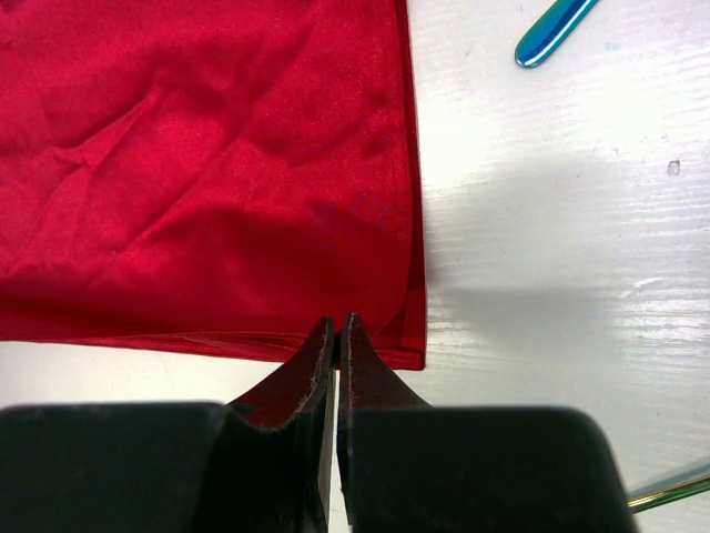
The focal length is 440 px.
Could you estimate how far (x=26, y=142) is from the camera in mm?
280

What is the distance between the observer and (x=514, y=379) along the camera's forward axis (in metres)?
0.18

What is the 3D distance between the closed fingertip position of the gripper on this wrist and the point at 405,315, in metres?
0.05

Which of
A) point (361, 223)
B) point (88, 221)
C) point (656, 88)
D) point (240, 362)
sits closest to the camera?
point (656, 88)

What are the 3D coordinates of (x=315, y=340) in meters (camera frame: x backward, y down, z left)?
(-0.117, 0.019, 0.011)

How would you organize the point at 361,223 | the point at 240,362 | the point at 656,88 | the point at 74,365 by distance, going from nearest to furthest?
1. the point at 656,88
2. the point at 361,223
3. the point at 240,362
4. the point at 74,365

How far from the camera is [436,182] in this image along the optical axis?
180 millimetres

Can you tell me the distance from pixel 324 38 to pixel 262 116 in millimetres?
45

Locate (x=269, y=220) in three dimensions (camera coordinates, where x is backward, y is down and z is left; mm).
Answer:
(-212, -24, 43)

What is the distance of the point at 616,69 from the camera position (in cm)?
14.7

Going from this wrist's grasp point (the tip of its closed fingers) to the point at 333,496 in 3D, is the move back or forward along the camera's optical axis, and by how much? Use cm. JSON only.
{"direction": "back", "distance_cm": 8.8}

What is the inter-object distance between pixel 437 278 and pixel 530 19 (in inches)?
4.03

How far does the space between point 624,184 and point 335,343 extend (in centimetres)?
11.7

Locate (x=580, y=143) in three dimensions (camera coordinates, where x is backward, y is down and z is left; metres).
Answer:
(-0.156, -0.045, -0.080)

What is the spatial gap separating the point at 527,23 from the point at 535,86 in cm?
2.2

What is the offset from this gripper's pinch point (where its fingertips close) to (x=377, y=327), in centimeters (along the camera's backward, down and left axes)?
(-5.2, 0.7, -1.5)

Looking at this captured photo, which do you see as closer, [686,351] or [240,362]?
[686,351]

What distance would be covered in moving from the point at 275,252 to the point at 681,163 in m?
0.17

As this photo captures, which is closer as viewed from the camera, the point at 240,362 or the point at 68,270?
the point at 240,362

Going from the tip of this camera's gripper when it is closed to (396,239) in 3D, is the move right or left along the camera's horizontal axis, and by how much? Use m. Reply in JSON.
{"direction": "right", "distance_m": 0.022}

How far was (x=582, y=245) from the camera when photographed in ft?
0.53

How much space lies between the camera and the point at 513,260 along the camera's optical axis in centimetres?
17.4

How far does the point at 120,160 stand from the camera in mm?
249

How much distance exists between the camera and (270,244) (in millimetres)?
216

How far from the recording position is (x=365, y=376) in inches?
3.57

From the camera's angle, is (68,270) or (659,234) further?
(68,270)

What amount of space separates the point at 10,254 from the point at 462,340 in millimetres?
318
